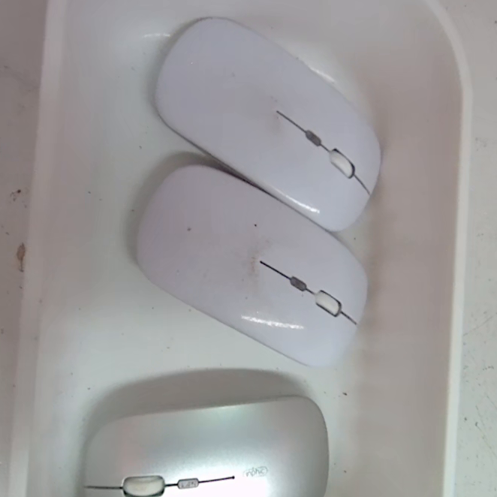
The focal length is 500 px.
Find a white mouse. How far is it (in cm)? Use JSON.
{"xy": [242, 97], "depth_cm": 21.7}
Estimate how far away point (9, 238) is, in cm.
21.2
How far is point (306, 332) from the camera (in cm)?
22.4
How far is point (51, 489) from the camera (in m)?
0.20
